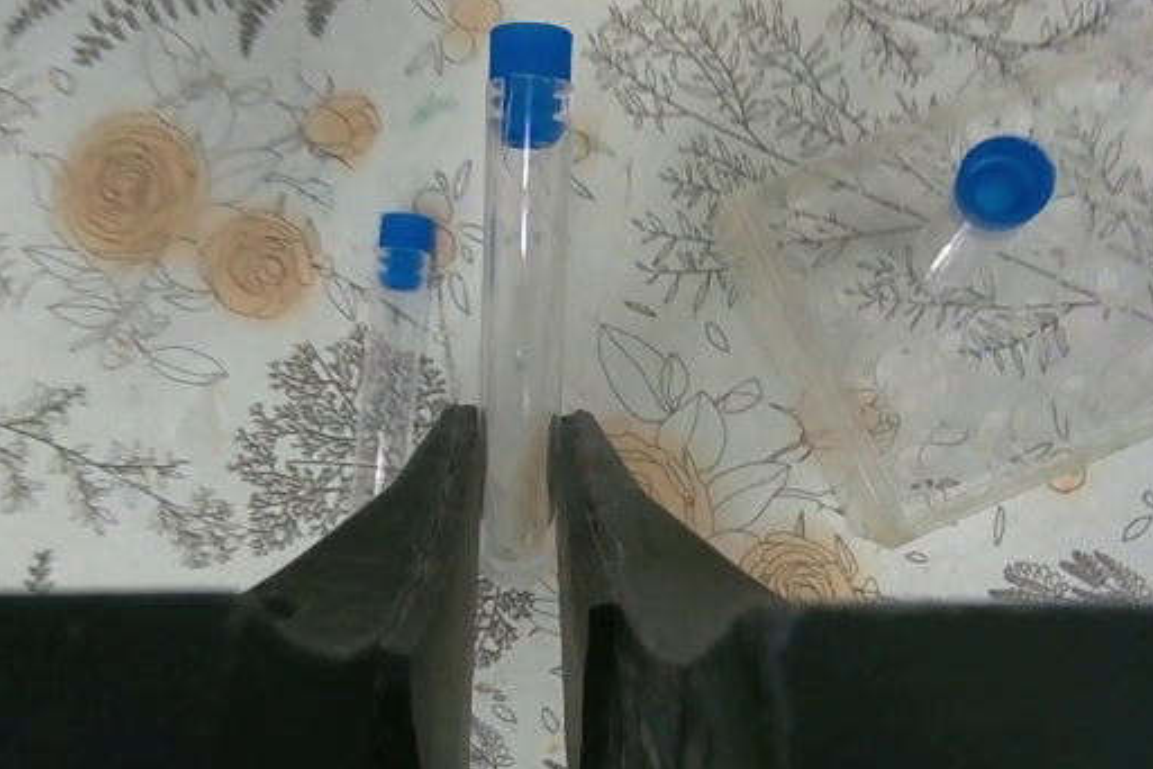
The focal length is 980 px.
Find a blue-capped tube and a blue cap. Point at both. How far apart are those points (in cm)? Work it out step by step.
Blue-capped tube: pixel (527, 151), depth ≈ 14.4 cm
Blue cap: pixel (1003, 181), depth ≈ 13.8 cm
Offset in the image plane ≈ 6.8 cm
Depth offset = 14.4 - 13.8 = 0.6 cm
Distance = √(offset in the image plane² + depth offset²) = √(6.8² + 0.6²) = 6.8 cm
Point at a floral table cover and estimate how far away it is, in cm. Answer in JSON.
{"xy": [23, 23], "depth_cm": 25.7}
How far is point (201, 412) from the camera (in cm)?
23.6
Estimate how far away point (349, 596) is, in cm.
7.7
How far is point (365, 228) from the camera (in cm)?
23.8
